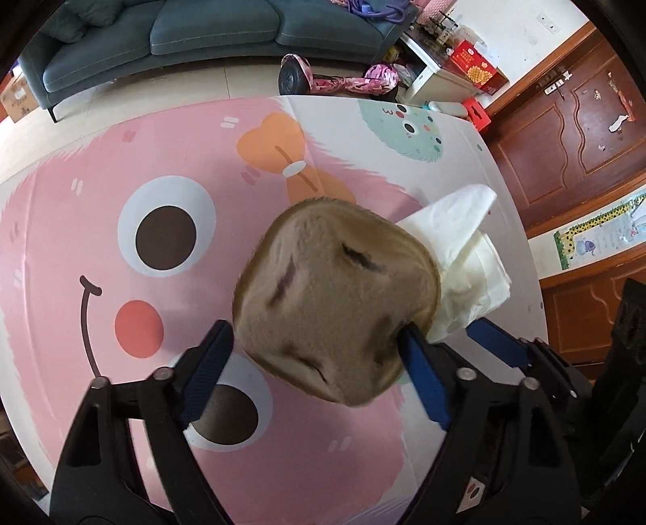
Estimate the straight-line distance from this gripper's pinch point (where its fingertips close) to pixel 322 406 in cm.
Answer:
5.9

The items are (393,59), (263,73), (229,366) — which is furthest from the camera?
(393,59)

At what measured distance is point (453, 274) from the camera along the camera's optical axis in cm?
12.7

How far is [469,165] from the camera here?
0.268m

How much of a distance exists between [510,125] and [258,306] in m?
2.284

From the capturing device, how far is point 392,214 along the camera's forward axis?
0.634ft

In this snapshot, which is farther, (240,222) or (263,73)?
(263,73)

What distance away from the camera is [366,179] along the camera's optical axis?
19.5cm

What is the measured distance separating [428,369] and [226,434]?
0.118m

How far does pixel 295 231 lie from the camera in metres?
0.097

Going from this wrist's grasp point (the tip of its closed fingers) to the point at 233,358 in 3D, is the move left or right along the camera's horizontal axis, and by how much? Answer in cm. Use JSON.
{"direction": "left", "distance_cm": 4.8}

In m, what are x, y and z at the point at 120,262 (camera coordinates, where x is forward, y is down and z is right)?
(0.118, 0.003, -0.120)

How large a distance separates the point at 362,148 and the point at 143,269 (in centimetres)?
19.5

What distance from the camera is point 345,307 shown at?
95 millimetres

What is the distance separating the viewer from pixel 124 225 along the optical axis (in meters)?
0.123

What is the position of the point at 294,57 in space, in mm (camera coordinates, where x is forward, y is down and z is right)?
(941, -981, -112)

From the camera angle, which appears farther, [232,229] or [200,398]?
[232,229]

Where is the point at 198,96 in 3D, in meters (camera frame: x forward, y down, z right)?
(0.959, -0.804, -0.600)

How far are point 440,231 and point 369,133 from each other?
134mm

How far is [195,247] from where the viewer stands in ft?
0.450

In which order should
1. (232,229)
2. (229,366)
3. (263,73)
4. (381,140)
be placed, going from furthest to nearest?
(263,73), (381,140), (232,229), (229,366)

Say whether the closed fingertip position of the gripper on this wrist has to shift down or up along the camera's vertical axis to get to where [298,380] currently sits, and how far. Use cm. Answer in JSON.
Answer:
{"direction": "down", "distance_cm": 2.1}

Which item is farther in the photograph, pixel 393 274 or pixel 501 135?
pixel 501 135

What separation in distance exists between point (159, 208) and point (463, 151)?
34.7 cm

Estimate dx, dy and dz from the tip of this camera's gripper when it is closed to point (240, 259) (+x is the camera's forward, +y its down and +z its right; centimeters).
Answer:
(1.4, -3.3, -4.6)

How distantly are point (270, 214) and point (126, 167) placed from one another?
11.5 cm

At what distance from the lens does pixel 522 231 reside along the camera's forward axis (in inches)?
11.26
